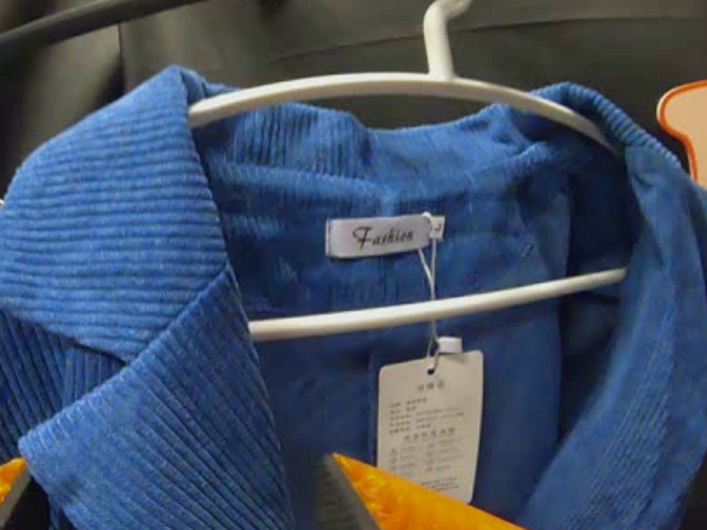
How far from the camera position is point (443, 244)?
22.1 cm

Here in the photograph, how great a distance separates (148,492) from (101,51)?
80.5cm

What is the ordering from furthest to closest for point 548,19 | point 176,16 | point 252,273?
1. point 176,16
2. point 548,19
3. point 252,273

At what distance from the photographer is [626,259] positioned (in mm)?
251

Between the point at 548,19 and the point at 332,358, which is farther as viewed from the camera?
the point at 548,19

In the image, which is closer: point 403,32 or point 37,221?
point 37,221

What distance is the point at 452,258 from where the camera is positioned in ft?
0.728

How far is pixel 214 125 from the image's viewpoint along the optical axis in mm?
179

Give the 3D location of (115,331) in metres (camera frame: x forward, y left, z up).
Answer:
(0.120, 0.054, -0.019)

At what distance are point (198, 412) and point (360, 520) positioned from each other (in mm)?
48

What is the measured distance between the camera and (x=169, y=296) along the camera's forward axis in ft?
0.407

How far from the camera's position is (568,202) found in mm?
245

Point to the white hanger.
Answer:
(386, 84)

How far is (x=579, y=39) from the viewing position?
1.746ft

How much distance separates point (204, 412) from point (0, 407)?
59 mm

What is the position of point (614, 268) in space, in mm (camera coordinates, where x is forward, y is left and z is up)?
(250, -128, -5)

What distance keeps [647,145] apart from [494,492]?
195 millimetres

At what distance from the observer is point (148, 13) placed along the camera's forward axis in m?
0.228
